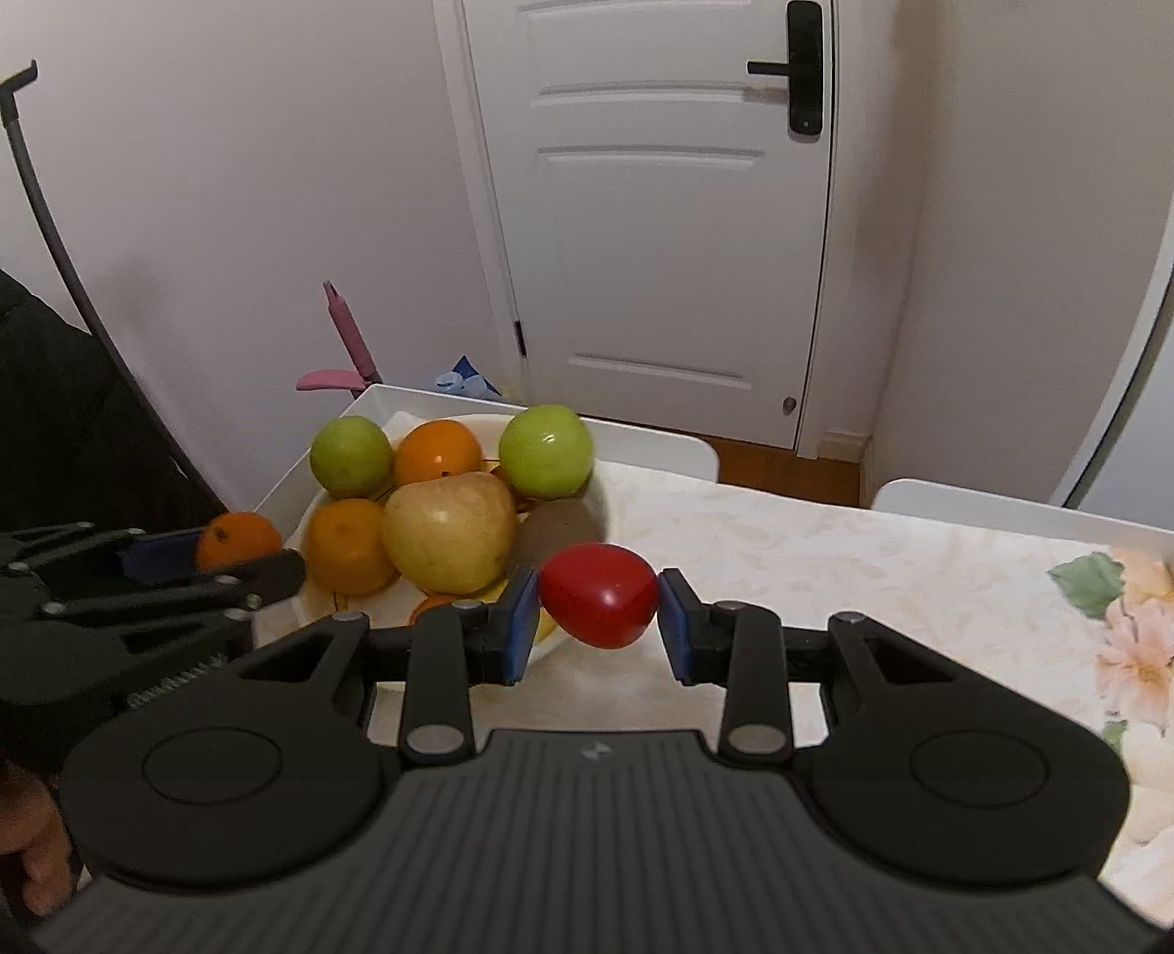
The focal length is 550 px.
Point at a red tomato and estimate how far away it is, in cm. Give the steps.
Pixel: (597, 594)
Opposite edges: (547, 559), (650, 624)
Size in pixels = sqrt((650 - 547)^2 + (624 - 559)^2) = 122 px
True size ≈ 3.1 cm
Depth = focal length * true size / size in pixels = 550 * 3.1 / 122 = 14.0 cm
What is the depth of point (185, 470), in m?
0.47
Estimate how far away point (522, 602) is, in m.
0.12
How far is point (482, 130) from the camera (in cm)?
108.8
